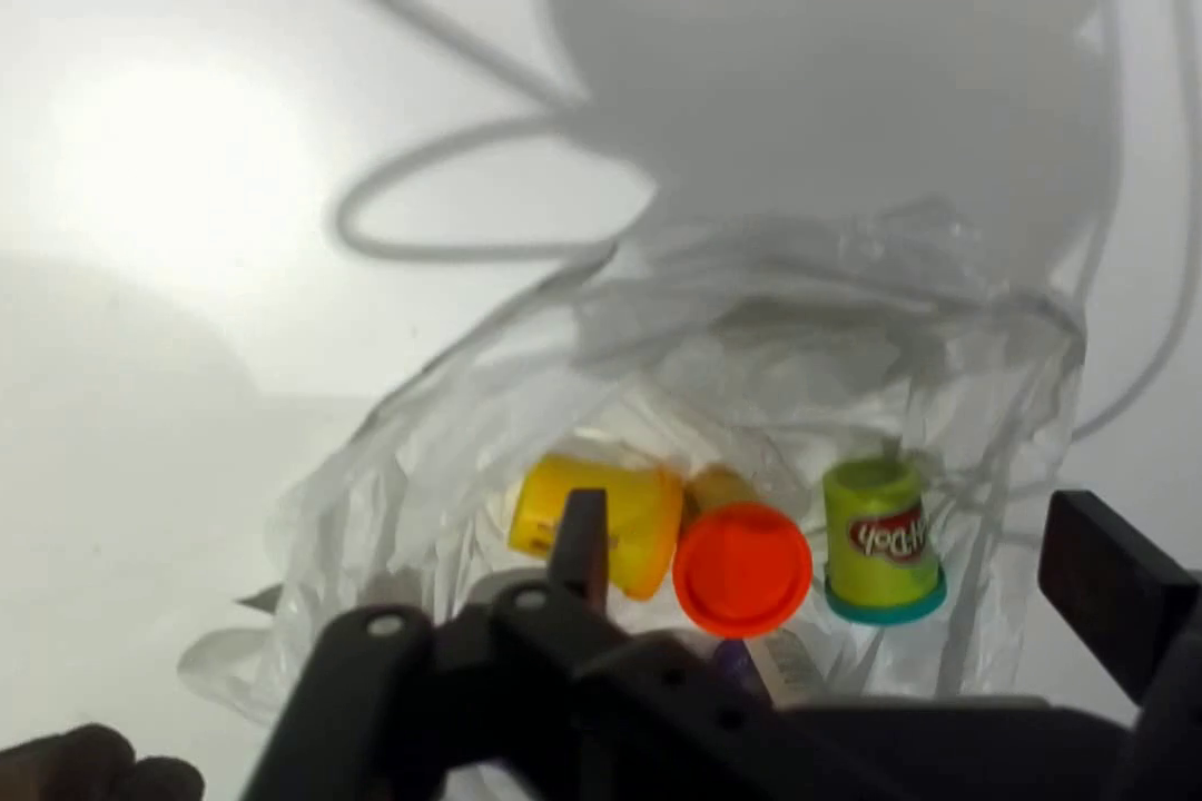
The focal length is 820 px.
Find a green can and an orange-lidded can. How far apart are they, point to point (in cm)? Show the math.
Green can: at (876, 546), depth ~ 31.9 cm
Orange-lidded can: at (744, 569), depth ~ 29.3 cm
Gap across the image ~ 5.4 cm
Depth gap = 31.9 - 29.3 = 2.6 cm
Total distance = sqrt(gap across the image**2 + depth gap**2) = sqrt(5.4**2 + 2.6**2) = 6.0 cm
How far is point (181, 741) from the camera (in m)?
0.328
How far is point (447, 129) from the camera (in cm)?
27.0
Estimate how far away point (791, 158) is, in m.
0.301
